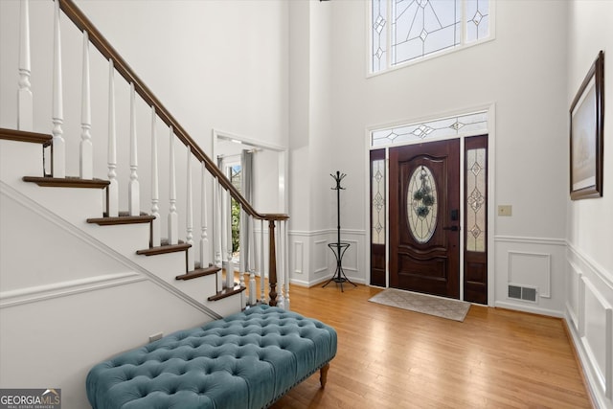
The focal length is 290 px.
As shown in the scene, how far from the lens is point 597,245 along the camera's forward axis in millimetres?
1941

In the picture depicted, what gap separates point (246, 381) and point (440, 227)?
343 centimetres

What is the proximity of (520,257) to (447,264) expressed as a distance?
832 millimetres

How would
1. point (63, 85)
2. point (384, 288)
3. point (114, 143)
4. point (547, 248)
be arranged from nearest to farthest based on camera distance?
point (114, 143) → point (63, 85) → point (547, 248) → point (384, 288)

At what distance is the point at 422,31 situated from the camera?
4297mm

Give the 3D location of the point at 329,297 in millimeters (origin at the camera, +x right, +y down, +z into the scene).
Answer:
(336, 1330, 4086)

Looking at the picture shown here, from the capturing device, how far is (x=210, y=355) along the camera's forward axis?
164 centimetres

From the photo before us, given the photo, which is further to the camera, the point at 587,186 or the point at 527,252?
the point at 527,252

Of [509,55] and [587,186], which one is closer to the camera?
[587,186]

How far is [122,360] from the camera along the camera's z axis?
1.61m

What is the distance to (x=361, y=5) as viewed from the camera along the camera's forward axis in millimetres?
4766

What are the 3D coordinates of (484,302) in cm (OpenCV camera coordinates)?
(230, 127, 370)

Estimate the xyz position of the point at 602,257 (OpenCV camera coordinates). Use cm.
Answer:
(186, 33, 179)

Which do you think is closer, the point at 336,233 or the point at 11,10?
the point at 11,10

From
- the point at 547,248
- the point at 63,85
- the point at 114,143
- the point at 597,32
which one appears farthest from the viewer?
the point at 547,248

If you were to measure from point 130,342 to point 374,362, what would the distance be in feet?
6.06

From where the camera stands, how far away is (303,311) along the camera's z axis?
3.55 metres

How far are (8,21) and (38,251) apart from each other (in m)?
2.03

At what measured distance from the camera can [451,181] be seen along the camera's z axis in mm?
3914

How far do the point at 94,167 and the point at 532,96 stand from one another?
480 centimetres

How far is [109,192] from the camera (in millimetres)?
1725

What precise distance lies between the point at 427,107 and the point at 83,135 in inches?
159

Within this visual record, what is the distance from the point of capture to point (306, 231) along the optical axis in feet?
15.2
